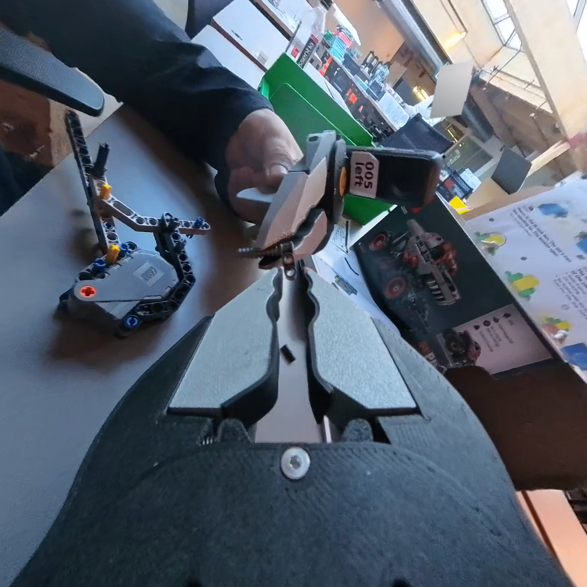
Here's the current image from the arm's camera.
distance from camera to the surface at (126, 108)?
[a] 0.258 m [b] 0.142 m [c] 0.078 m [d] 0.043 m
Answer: [a]
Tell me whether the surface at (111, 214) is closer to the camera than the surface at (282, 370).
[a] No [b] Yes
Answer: [b]
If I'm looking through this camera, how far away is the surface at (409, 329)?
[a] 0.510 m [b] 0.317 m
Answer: [b]
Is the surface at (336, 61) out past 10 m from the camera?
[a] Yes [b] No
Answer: [b]
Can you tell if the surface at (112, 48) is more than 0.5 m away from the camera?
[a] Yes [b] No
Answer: [b]
